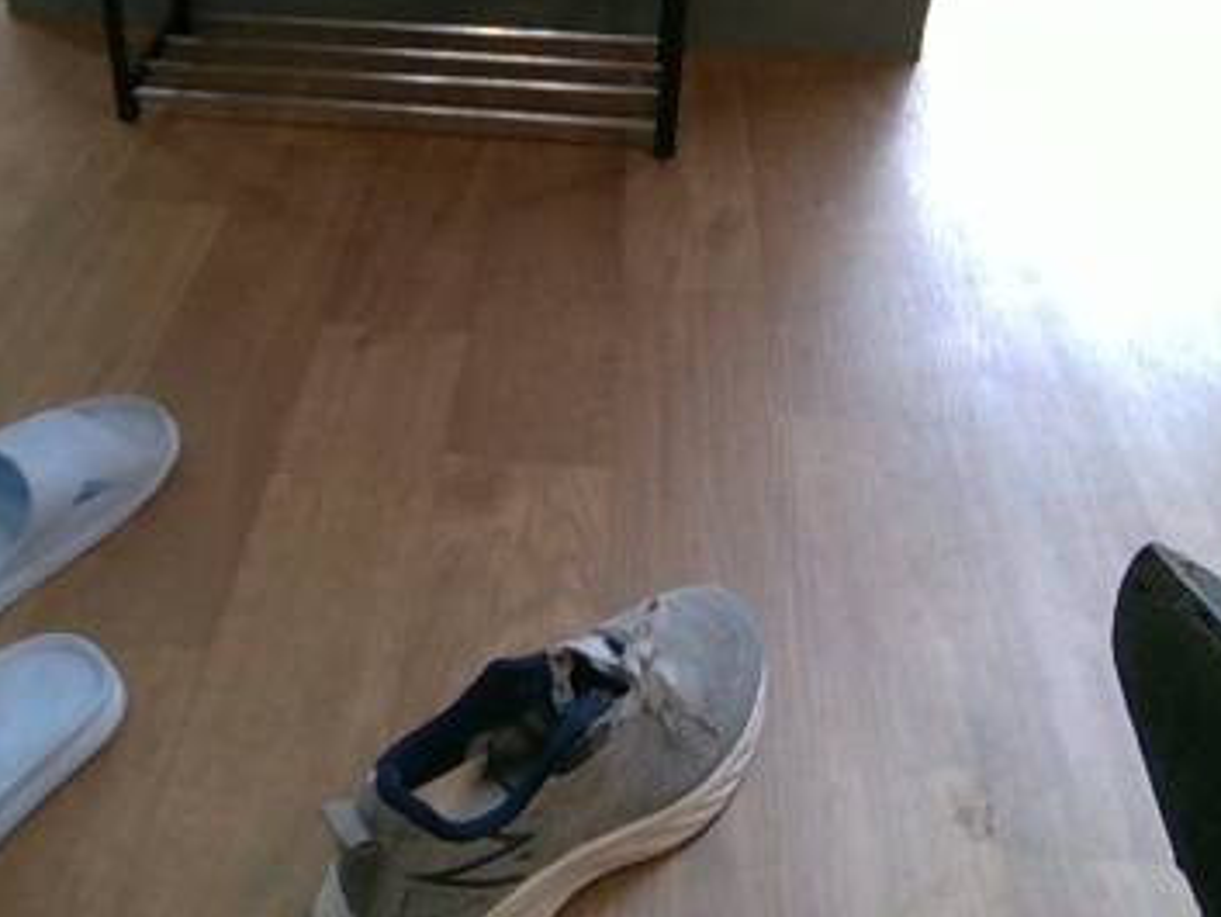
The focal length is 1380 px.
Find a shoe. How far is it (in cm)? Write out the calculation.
Location: (589, 756)
Edges: (464, 693), (598, 873)
Span in pixels = sqrt((598 - 464)^2 + (873 - 693)^2) = 224 px
Physical span: about 10.1 cm
Distance from the camera = focal length * physical span / span in pixels = 1380 * 10.1 / 224 = 62.2 cm
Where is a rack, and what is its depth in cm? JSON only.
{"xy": [544, 81], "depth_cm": 137.5}
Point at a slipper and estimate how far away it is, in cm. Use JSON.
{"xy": [36, 489], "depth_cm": 77.8}
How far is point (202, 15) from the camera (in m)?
1.505
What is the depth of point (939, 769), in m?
0.683
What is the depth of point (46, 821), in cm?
65.8
